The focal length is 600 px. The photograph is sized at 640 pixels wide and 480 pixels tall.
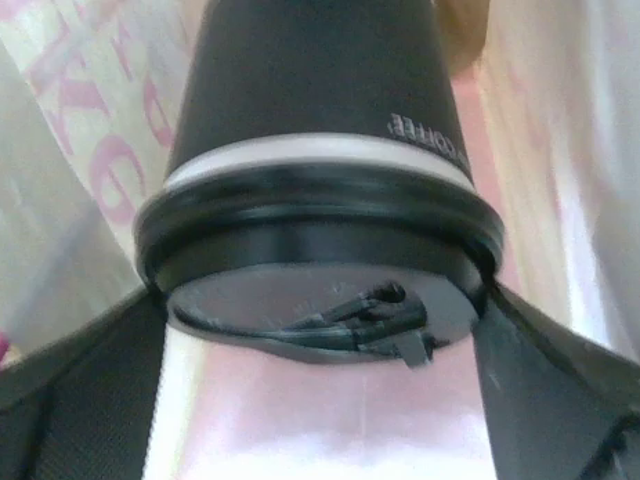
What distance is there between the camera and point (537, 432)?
0.347 feet

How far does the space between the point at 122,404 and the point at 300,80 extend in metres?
0.07

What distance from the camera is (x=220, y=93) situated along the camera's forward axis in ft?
0.41

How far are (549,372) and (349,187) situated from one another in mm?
46

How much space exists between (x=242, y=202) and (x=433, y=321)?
0.05 metres

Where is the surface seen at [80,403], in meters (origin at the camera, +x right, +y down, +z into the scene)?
(-0.036, 0.025, 0.091)

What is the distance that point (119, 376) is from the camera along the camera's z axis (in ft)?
0.35

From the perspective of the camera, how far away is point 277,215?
108 millimetres

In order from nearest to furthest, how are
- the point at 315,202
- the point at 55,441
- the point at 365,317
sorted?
the point at 55,441 < the point at 315,202 < the point at 365,317

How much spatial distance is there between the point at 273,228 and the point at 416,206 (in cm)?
2.7

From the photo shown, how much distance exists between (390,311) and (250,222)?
1.47 inches

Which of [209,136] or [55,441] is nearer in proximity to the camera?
[55,441]

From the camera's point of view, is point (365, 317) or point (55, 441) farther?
point (365, 317)

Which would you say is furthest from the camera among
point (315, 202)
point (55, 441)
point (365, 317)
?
point (365, 317)

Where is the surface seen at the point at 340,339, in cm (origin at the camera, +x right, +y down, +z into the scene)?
(0.5, 2.3, 13.9)

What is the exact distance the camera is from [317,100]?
0.392 feet

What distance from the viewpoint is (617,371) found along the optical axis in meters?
0.09

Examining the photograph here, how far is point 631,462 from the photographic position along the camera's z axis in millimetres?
73

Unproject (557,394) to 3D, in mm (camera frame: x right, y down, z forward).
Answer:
(38, 25, 96)

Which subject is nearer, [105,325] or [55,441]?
[55,441]

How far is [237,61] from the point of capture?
0.13 metres

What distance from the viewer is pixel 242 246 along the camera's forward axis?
0.357ft

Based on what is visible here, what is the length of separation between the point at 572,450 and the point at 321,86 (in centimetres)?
8.0
